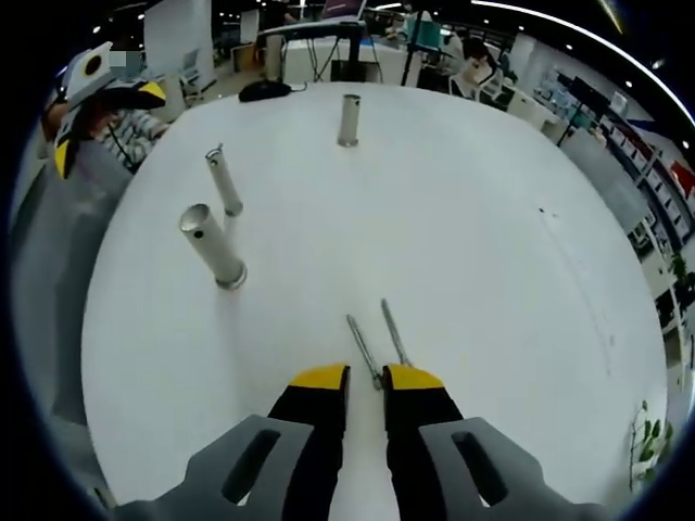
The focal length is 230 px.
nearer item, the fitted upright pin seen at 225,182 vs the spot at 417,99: The fitted upright pin seen at 225,182
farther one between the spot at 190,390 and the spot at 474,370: The spot at 474,370
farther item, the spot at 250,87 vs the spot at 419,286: The spot at 250,87
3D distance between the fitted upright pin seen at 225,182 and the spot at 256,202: 1.7 inches
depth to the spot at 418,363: 5.3 inches
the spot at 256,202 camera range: 7.5 inches
